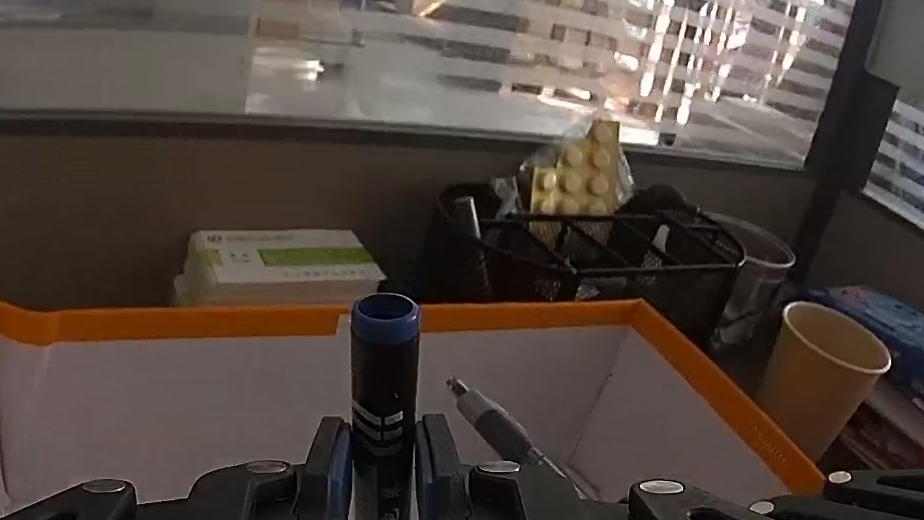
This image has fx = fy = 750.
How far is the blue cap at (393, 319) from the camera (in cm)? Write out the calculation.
Actual span ~ 1.1 cm
Endpoints: (351, 319), (419, 319)
Span in pixels = 419 - 351 = 68 px
Distance from the camera = focal length * actual span / span in pixels = 750 * 1.1 / 68 = 12.1 cm
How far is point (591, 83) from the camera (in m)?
0.46
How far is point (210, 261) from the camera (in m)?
0.37
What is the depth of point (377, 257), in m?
0.45
